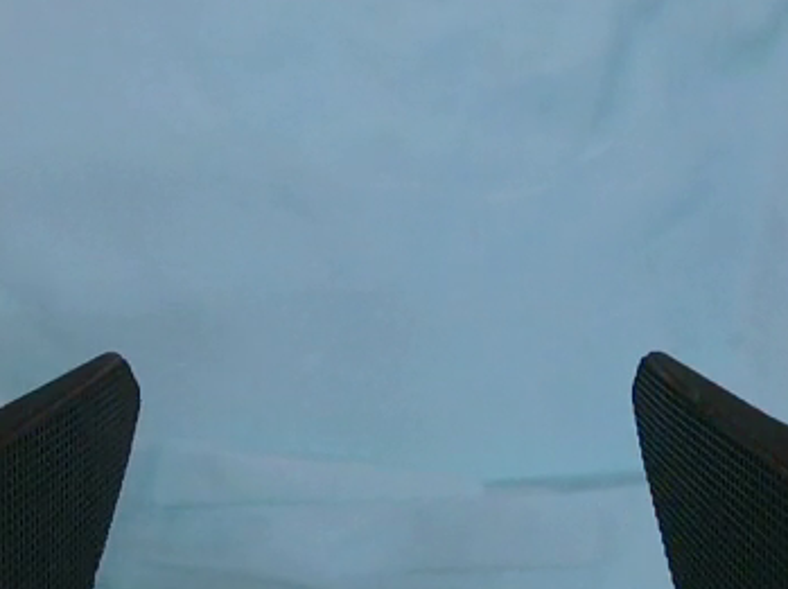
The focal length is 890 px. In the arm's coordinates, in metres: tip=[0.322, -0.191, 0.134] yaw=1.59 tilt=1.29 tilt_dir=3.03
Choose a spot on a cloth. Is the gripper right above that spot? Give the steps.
Cloth: at (324, 129)
Going straight down, the gripper lands at: (223, 480)
Error right in the picture ≈ 0.024 m
Error up in the picture ≈ 0.119 m
Picture right, in the arm's axes = (cos(yaw), sin(yaw)) = (cos(1.59), sin(1.59)) = (-0.019, 1.000)
Picture up, in the arm's axes = (-sin(yaw), cos(yaw)) = (-1.000, -0.019)
Move = error right * picture right + error up * picture up = 0.024 * (-0.019, 1.000) + 0.119 * (-1.000, -0.019) = (-0.119, 0.022) m
Target = tip + move = (0.322, -0.191) + (-0.119, 0.022) = (0.203, -0.169) m
Distance to move = sqrt((-0.119)^2 + 0.022^2) = 0.121 m
Lined up (within 0.02 m)? 0.121 >= 0.02, so no
